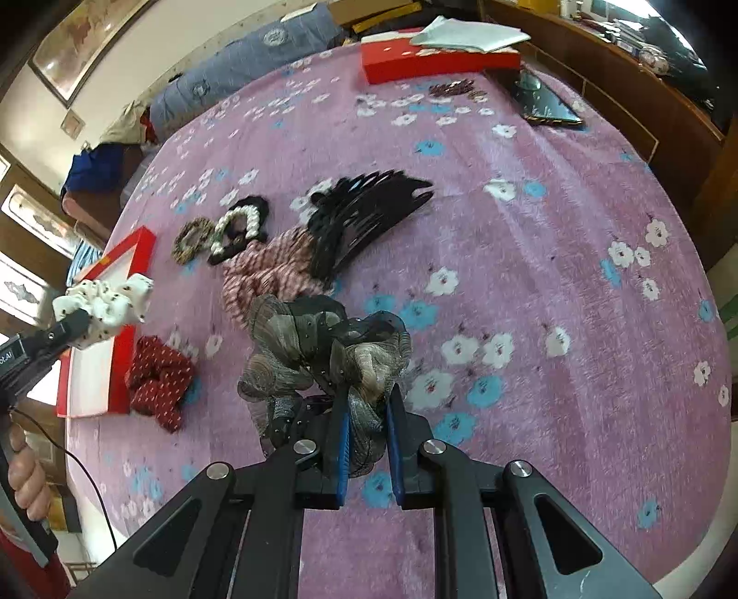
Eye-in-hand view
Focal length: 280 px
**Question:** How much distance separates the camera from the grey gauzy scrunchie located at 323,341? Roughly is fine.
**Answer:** Maybe 137 millimetres.

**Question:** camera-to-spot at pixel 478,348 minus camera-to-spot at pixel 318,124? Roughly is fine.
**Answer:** Just about -137 millimetres.

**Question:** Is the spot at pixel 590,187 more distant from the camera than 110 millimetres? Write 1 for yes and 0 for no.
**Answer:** 1

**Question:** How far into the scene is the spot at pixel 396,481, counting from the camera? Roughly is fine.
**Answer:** 70 millimetres.

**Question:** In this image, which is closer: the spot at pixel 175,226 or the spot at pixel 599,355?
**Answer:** The spot at pixel 599,355 is closer to the camera.

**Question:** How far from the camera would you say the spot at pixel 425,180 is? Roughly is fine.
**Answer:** Roughly 192 millimetres.

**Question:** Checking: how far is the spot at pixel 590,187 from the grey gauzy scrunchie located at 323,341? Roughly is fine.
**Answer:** Looks like 247 millimetres.

